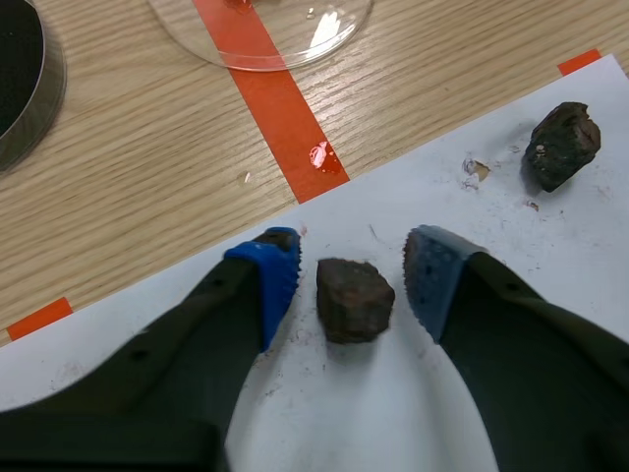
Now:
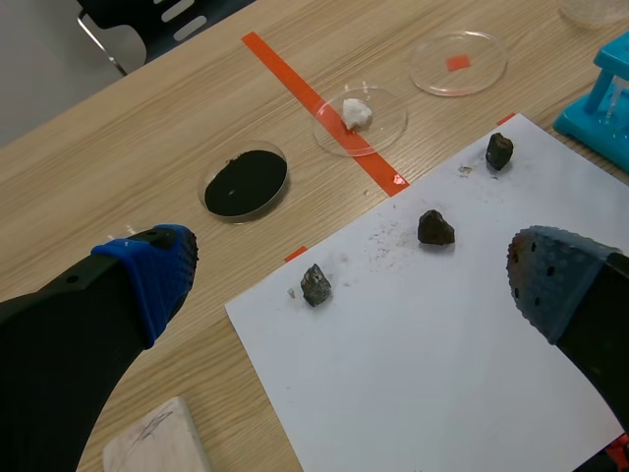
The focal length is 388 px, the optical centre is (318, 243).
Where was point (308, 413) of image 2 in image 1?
out of view
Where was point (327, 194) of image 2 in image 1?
[150, 160]
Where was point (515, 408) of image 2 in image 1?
out of view
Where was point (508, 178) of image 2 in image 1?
[559, 212]
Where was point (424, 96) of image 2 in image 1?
out of view
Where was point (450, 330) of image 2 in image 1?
out of view
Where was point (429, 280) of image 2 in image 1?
[351, 448]
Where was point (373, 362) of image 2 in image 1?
out of view
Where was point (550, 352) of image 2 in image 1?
out of view
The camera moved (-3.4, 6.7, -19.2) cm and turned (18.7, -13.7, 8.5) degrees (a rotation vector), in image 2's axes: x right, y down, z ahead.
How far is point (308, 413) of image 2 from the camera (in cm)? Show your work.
In image 1: out of view, so can't triangulate
Depth ~ 25.3 cm
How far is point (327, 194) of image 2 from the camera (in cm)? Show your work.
In image 1: (150, 160)
Lens distortion: small
With the camera's turn undone = (150, 160) rotated by (-18.7, 13.7, -8.5) degrees = (252, 307)
Shift in y = 307 - 194 = 113 px
Pixels from centre = 307 - 243 = 64 px
Depth = (focal length * move down - pixels from centre * move ahead) / shift = (388 * 6.7 - 64 * (-19.2)) / 113 = (2599.6 - (-1228.8)) / 113 = 3828.4 / 113 = 33.9 cm
